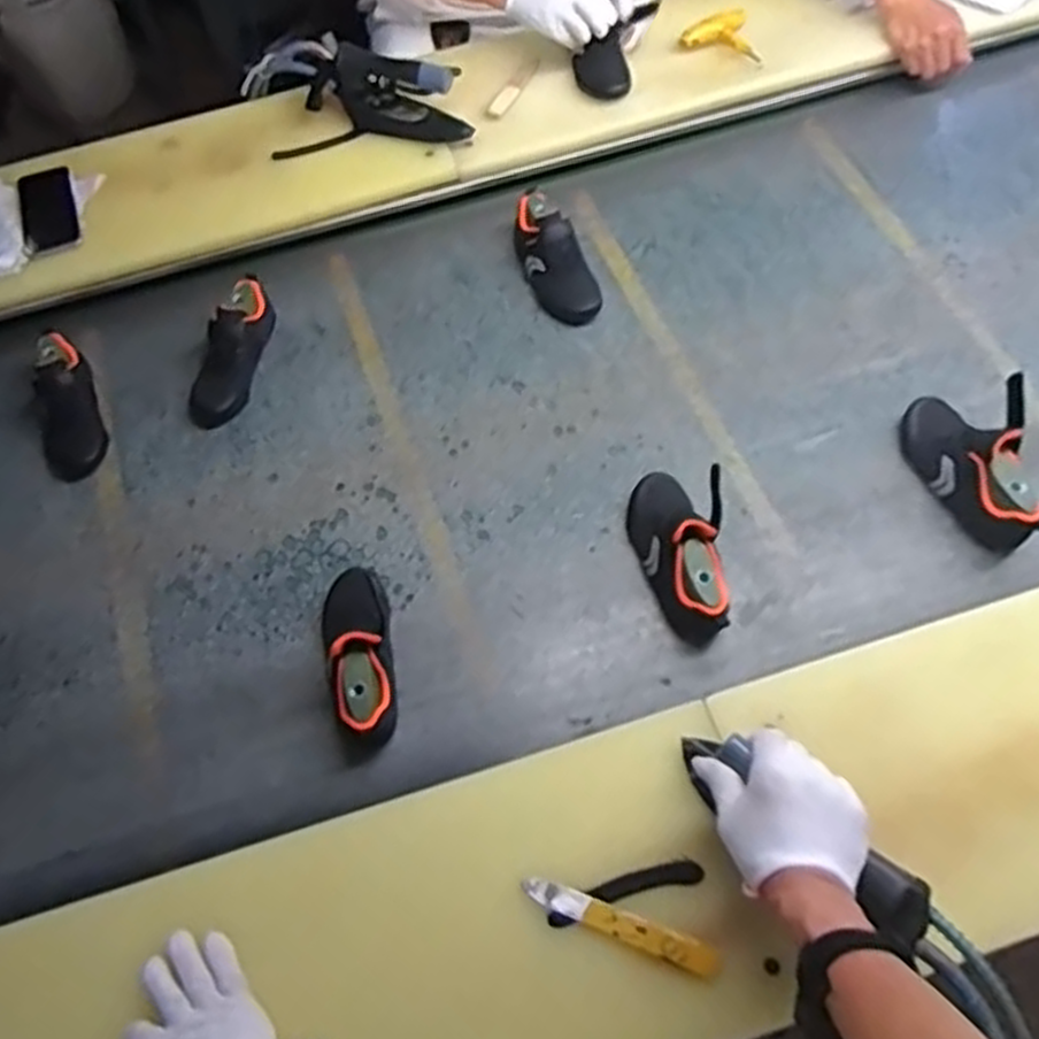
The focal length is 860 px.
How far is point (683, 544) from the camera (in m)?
0.858
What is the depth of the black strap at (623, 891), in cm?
74.1
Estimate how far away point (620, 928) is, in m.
0.722
